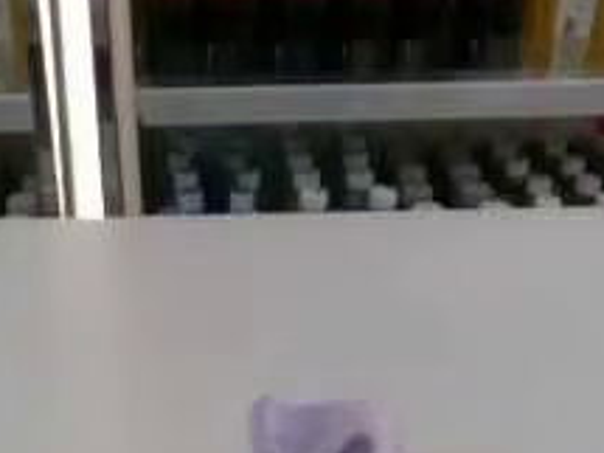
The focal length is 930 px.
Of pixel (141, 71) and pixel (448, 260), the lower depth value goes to pixel (448, 260).
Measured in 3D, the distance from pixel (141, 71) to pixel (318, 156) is 30.8 cm.
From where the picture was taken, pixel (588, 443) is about 33.4 cm away.
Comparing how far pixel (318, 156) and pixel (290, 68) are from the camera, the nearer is pixel (290, 68).
